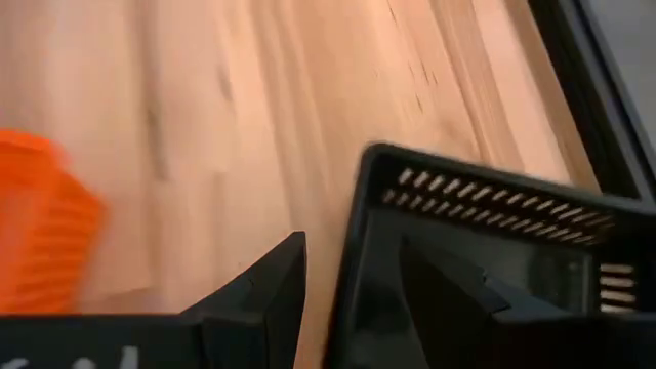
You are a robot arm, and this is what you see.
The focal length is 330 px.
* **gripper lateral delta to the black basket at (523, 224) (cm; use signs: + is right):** 9
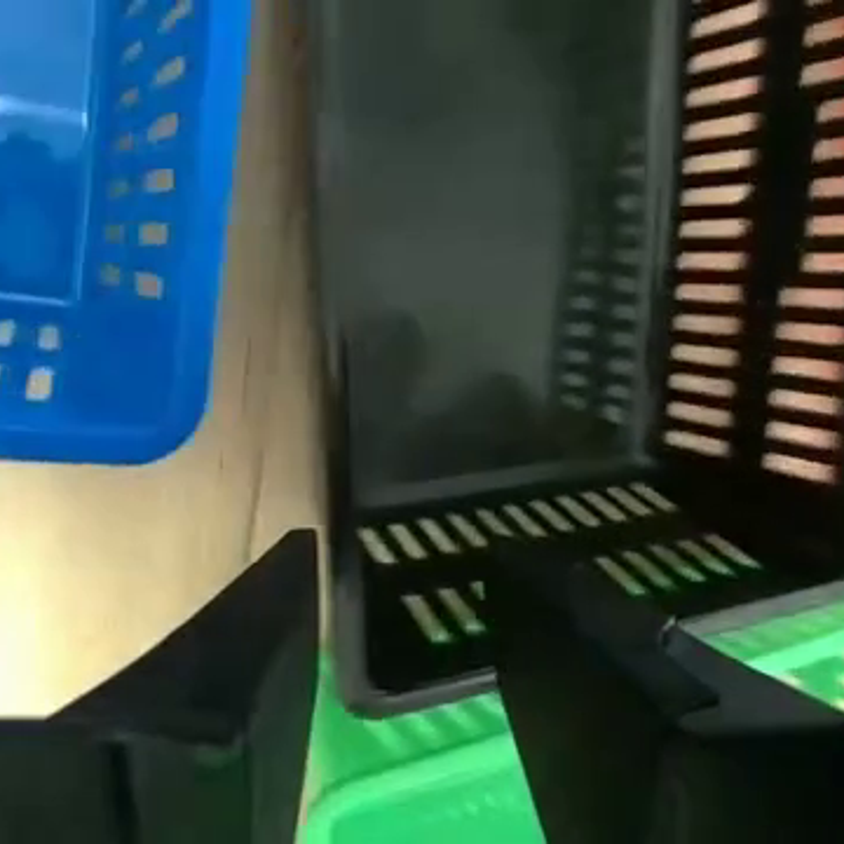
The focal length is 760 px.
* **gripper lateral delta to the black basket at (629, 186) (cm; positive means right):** 6
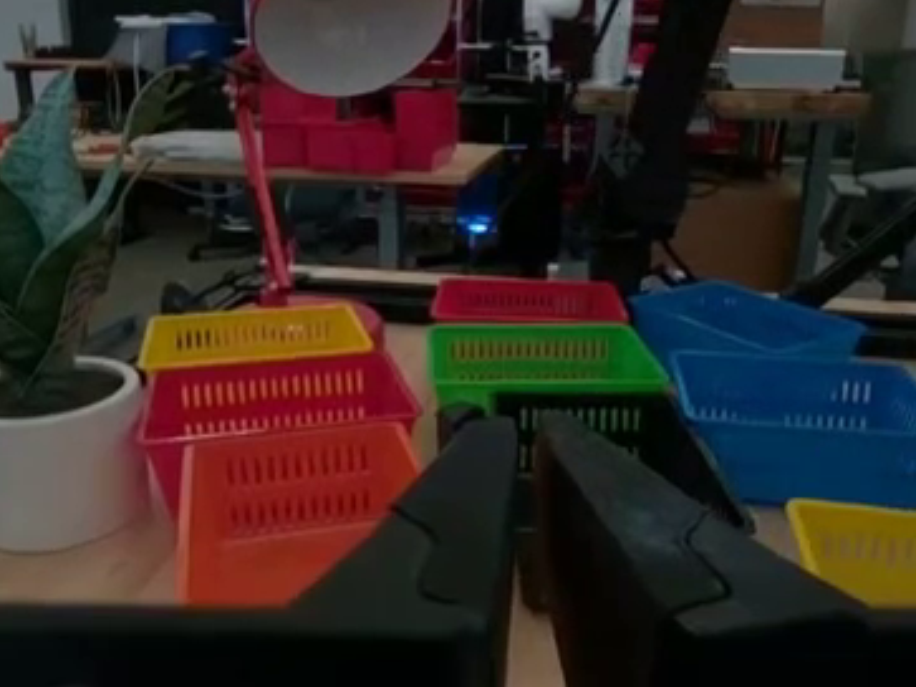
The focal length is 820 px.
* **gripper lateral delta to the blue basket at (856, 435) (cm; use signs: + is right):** 22
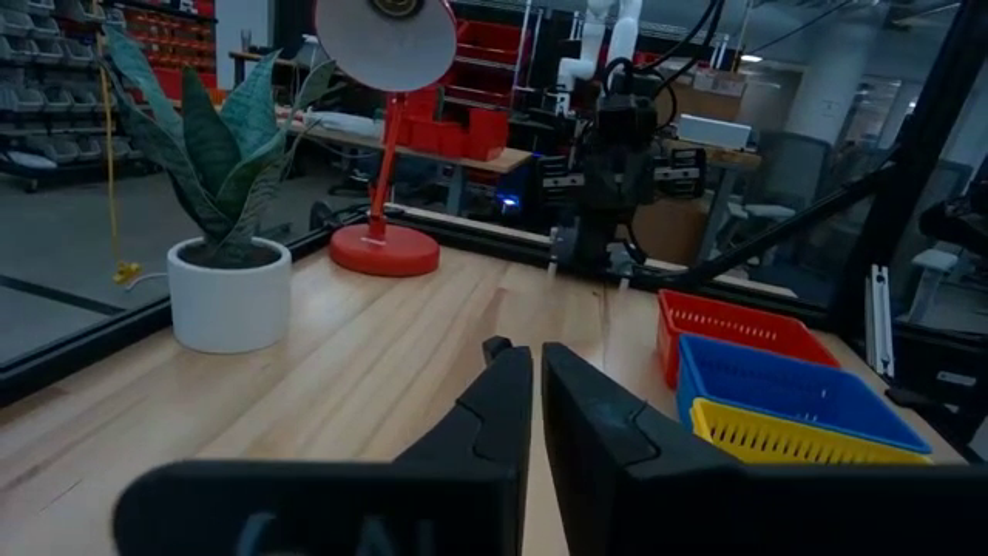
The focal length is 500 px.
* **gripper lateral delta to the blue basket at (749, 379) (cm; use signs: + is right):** 22
